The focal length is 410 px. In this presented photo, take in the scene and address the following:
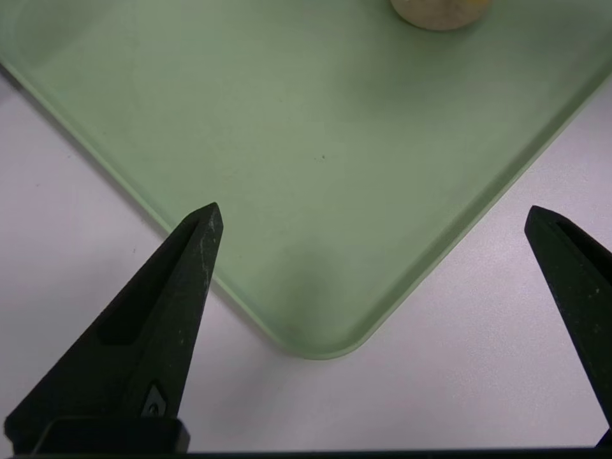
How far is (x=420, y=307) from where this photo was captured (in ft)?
0.743

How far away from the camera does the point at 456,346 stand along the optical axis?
22.4 centimetres

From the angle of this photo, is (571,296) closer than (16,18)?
Yes

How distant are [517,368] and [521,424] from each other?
0.031 m

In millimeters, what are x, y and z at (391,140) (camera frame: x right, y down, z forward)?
(50, -52, 236)

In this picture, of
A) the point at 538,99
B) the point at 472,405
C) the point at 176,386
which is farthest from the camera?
the point at 538,99

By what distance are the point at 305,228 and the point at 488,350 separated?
0.124m

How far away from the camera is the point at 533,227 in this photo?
0.110 m

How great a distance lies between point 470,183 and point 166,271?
0.192m

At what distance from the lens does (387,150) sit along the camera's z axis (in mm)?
236

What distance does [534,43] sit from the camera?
9.74 inches

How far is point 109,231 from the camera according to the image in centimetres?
22.8

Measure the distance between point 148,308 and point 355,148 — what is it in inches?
6.81

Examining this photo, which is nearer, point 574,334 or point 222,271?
point 574,334

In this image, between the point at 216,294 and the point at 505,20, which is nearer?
the point at 216,294

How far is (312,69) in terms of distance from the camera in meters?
0.241

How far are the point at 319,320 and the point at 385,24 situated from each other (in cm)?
18.0

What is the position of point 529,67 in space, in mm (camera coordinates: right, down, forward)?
(140, -102, 245)

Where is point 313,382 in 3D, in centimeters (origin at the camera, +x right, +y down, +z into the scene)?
(0.4, 8.2, 22.0)

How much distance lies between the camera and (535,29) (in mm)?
249

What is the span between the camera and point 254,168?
0.762ft

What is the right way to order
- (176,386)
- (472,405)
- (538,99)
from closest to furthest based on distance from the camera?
1. (176,386)
2. (472,405)
3. (538,99)

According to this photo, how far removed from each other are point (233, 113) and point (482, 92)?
15.0cm
